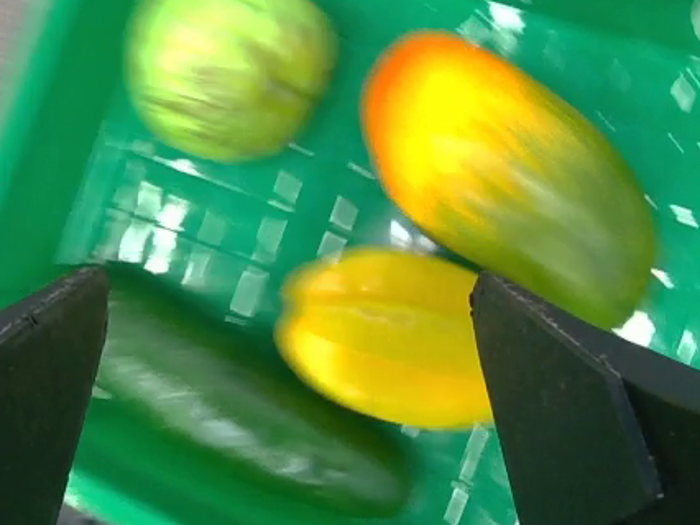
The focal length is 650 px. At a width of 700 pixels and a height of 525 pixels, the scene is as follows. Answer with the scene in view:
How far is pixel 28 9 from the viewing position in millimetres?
302

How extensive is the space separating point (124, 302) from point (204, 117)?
85mm

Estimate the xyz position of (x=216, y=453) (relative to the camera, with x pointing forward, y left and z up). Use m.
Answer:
(0.244, 0.051, -0.072)

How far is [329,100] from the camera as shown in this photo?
10.97 inches

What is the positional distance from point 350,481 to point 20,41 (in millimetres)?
260

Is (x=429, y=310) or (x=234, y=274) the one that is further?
(x=234, y=274)

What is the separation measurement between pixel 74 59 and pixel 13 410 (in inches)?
7.63

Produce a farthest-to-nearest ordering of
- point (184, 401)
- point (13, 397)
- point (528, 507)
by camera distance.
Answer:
1. point (184, 401)
2. point (528, 507)
3. point (13, 397)

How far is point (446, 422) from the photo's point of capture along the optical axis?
0.23m

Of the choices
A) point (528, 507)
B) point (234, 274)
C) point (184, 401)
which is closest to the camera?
point (528, 507)

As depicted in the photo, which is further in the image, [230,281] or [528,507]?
[230,281]

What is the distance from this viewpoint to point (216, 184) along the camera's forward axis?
0.28 metres

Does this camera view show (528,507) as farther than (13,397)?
Yes

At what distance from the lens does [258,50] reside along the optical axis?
215 mm

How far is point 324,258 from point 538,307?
0.17 metres

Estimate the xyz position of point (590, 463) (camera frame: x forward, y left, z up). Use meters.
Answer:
(0.094, -0.033, -0.028)

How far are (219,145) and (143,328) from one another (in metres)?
0.08

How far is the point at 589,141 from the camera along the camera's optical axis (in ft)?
0.71

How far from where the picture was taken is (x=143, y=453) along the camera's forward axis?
0.818ft

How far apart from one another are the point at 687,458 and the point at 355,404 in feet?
0.54

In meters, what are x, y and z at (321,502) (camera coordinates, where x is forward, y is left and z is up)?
(0.248, 0.011, -0.090)

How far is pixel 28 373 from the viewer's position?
10.4 centimetres

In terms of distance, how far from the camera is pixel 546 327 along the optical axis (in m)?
0.11
